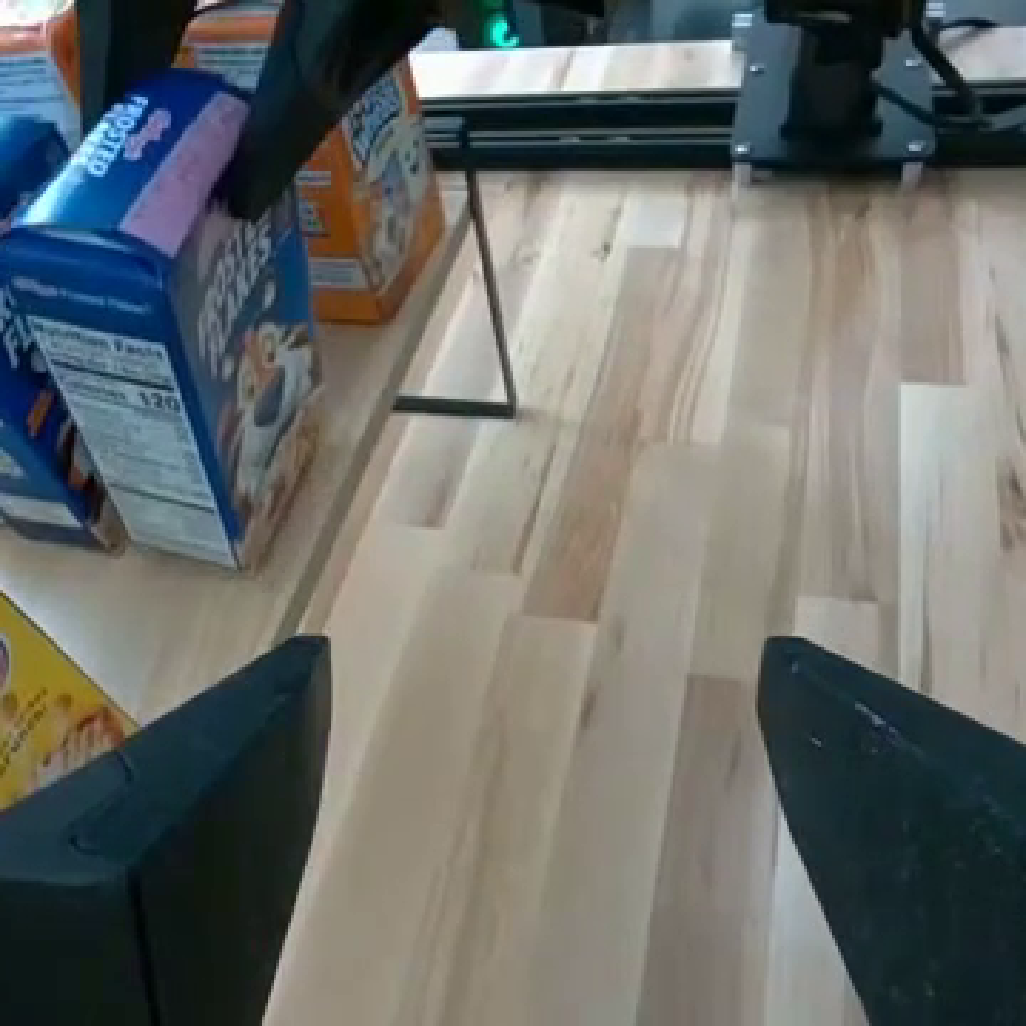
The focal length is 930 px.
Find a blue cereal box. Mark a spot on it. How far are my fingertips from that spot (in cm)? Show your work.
Where the fingertips would meet: pixel (559, 682), depth ~ 11.0 cm
Blue cereal box: pixel (161, 286), depth ~ 20.0 cm
Ahead = object depth - fingertip depth = 20.0 - 11.0 = 9.0 cm
Right of the fingertips ~ -7.8 cm
Down from the fingertips ~ -7.0 cm
Straight-line distance = sqrt(ahead**2 + right**2 + down**2) = sqrt(9.0**2 + (-7.8)**2 + (-7.0)**2) = 13.8 cm
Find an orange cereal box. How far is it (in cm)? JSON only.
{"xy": [369, 195], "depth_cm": 33.6}
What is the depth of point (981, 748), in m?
0.076
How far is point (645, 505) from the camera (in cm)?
47.6
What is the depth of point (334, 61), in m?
0.218
